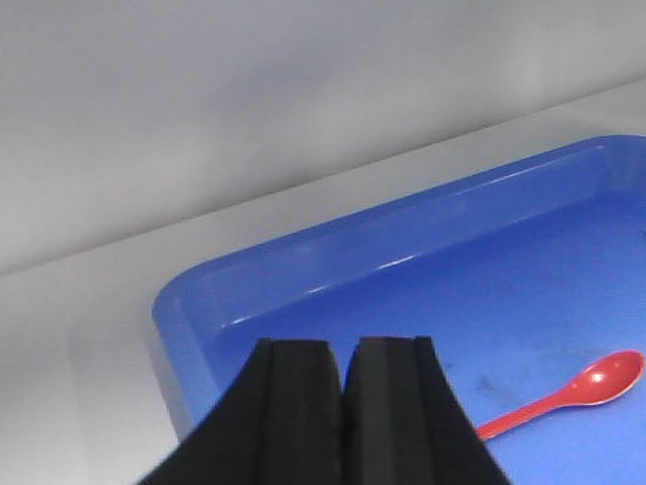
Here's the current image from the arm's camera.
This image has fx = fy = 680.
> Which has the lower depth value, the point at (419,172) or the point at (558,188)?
point at (558,188)
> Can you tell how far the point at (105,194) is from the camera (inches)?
18.4
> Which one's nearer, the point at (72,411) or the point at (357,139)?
point at (72,411)
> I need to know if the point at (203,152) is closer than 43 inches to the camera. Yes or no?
Yes.
